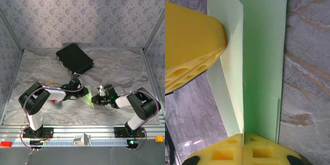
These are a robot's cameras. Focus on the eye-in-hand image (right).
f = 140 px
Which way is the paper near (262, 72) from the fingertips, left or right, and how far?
1.1 cm to the right
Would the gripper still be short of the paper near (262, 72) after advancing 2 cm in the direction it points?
Nope
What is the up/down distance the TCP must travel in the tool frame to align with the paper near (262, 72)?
4.4 cm up
